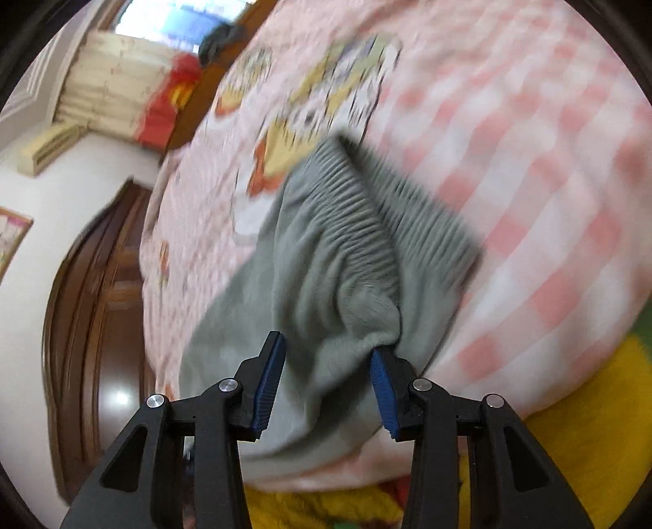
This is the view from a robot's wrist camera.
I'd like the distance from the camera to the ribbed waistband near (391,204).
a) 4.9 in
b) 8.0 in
a
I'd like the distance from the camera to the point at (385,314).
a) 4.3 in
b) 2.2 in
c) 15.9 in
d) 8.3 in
a
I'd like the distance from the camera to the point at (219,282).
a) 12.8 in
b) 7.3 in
a
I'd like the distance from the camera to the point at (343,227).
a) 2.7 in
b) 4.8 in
b
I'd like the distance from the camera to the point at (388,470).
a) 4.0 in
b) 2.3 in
a
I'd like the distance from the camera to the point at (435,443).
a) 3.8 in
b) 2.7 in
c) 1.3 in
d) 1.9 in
d
